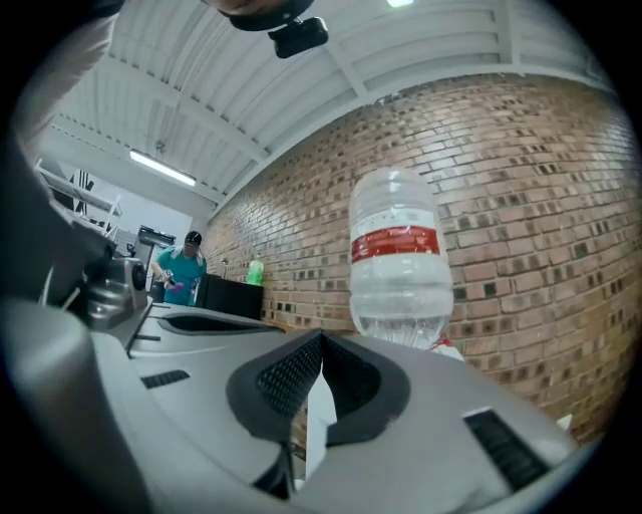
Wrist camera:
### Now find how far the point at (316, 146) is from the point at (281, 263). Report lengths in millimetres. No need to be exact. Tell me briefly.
Roughly 996 millimeters.

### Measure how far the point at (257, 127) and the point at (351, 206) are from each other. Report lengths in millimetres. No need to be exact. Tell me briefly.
Best guess: 2031 millimeters.

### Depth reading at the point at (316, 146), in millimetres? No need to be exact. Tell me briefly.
Roughly 1109 millimeters.

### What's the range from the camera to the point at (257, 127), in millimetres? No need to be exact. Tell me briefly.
The camera is 1511 millimeters from the point at (257, 127).

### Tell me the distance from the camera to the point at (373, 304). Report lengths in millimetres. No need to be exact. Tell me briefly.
277 millimeters from the camera.

